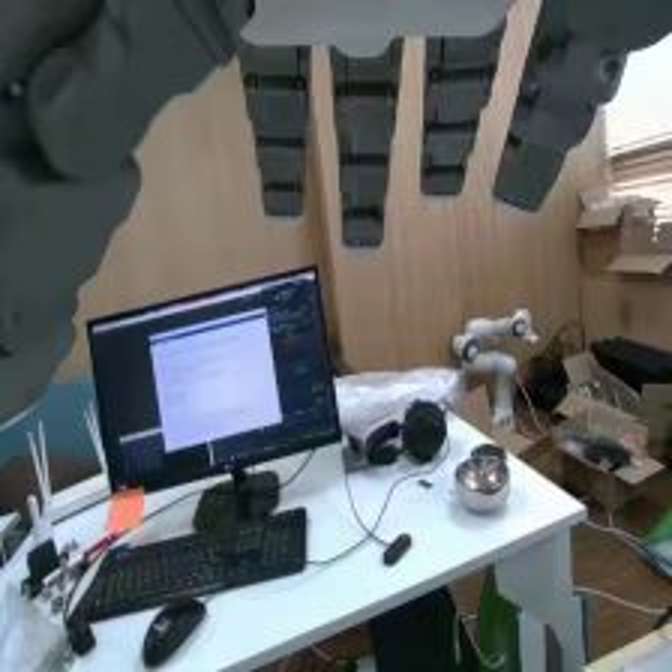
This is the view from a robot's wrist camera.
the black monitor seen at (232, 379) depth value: 97 cm.
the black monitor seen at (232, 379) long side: 54 cm.
